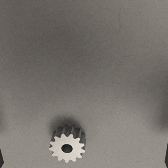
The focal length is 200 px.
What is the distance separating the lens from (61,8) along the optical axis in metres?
0.102

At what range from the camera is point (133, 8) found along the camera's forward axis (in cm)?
10.0

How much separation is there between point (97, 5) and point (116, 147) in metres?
0.089

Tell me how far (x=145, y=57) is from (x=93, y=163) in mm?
81

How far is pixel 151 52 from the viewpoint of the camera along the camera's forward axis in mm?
107

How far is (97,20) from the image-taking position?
10.3 centimetres

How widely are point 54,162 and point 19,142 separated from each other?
0.027m

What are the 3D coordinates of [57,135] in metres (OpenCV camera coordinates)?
(-0.015, 0.030, 0.122)

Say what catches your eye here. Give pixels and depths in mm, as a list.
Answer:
- gear [69, 138]: 120 mm

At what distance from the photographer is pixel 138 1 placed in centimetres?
9.8

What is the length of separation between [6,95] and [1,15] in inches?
1.78

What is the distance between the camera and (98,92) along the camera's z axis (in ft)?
0.390

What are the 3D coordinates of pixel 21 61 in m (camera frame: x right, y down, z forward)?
(-0.034, -0.012, 0.115)

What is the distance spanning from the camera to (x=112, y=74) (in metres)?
0.114

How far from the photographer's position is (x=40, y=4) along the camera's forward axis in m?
0.103
